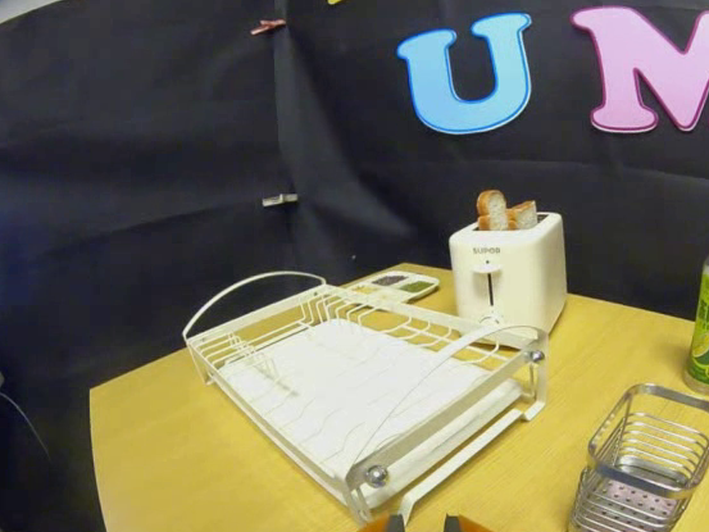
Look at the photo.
### From the camera, how far is the spot at pixel (440, 226)? (Unit: inches) Round it.
About 35 inches.

### How much distance separates the camera from the spot at pixel (245, 198)? (Unit: inches) Round it.
About 44 inches.

### Given the spot at pixel (299, 226) and the spot at pixel (610, 458), return the one farther from the camera.
The spot at pixel (299, 226).

### depth from camera for the spot at pixel (133, 345)
(Unit: inches) Round it.
About 38 inches.

### What's the distance to the spot at pixel (169, 233) from the camera position? (Unit: inches) Round it.
About 40 inches.

### Estimate how far from the lens the spot at pixel (591, 340) is. (Unit: inches) Round it.
About 19 inches.

### what's the real distance the spot at pixel (133, 345) to the spot at pixel (440, 226)
(Unit: inches) Round it.
About 32 inches.

